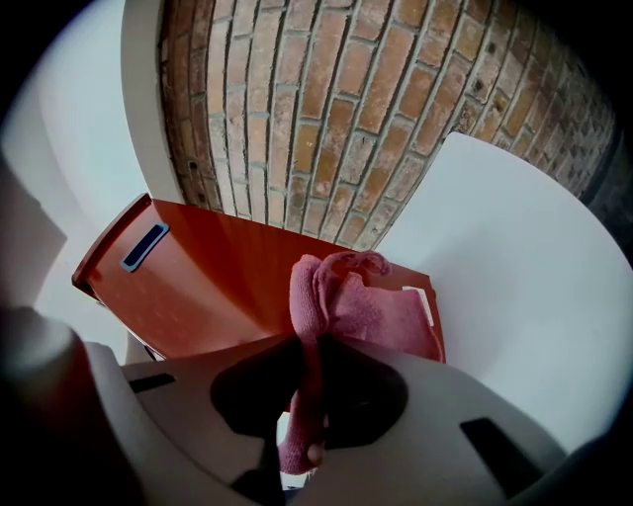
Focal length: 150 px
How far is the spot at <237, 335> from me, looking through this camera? 10.9 cm
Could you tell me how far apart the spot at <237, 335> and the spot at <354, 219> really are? 39.3 cm
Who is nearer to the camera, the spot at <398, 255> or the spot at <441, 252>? the spot at <441, 252>
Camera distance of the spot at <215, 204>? 45.6 cm
